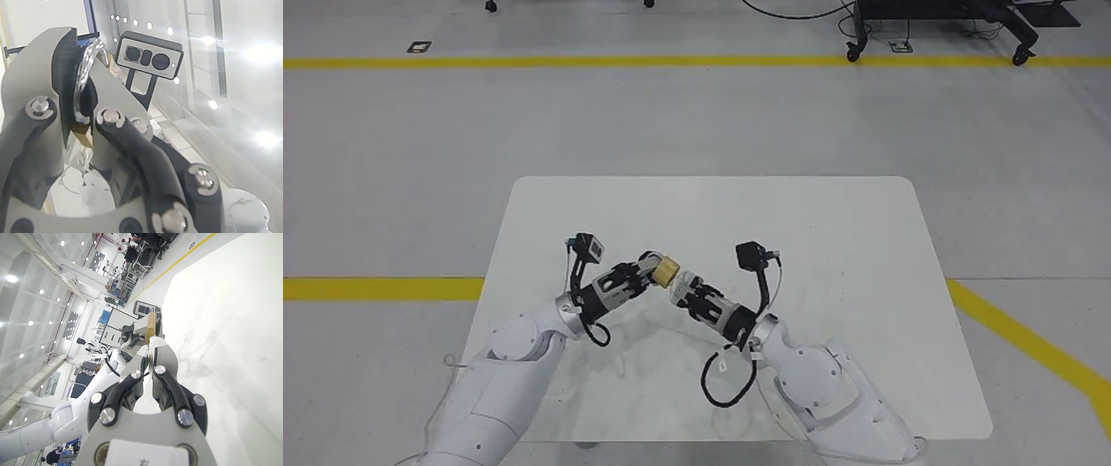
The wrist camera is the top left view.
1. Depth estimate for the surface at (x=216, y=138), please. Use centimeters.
601.6 cm.
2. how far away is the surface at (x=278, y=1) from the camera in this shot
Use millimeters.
3928 mm.
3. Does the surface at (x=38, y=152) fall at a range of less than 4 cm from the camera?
No.
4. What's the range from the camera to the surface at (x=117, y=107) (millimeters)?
103 mm.
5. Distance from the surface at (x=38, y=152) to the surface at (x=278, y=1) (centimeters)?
467.5 cm.
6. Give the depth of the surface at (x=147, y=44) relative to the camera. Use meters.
0.259 m.
